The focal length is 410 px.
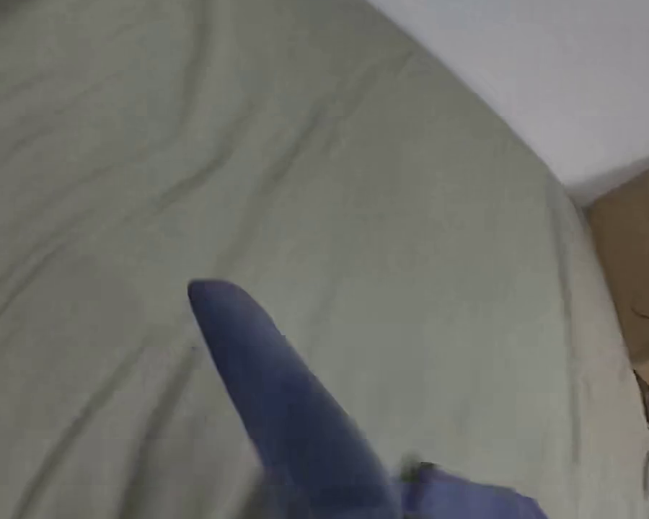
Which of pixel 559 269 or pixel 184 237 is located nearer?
pixel 184 237

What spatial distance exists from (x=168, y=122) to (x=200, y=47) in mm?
137

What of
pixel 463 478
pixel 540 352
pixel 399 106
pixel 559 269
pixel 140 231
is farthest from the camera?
pixel 559 269

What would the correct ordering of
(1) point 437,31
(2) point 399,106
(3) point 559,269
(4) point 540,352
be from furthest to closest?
(1) point 437,31 > (3) point 559,269 > (2) point 399,106 > (4) point 540,352

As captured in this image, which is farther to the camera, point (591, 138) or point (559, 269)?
point (591, 138)

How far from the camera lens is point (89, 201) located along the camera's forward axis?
0.247m

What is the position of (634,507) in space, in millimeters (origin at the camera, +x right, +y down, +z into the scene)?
(534, 406, 475)

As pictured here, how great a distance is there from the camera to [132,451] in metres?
0.186

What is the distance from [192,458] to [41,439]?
84 millimetres

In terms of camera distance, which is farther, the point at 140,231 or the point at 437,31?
the point at 437,31

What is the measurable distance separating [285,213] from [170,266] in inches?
4.48

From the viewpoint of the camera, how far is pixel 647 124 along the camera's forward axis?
0.910 m

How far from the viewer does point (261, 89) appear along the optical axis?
0.416 metres

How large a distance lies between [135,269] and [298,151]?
8.25 inches

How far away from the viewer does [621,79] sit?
849mm

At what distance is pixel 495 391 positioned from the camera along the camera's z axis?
0.386 m

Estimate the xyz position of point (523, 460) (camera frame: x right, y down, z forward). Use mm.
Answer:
(206, 204, 355)

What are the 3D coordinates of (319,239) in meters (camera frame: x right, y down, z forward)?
(-0.004, -0.017, 0.349)

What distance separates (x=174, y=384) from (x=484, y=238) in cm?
45.7

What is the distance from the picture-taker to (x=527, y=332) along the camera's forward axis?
491mm

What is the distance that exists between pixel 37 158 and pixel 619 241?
129.5cm

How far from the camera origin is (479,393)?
369 mm

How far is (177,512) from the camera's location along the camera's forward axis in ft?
0.589
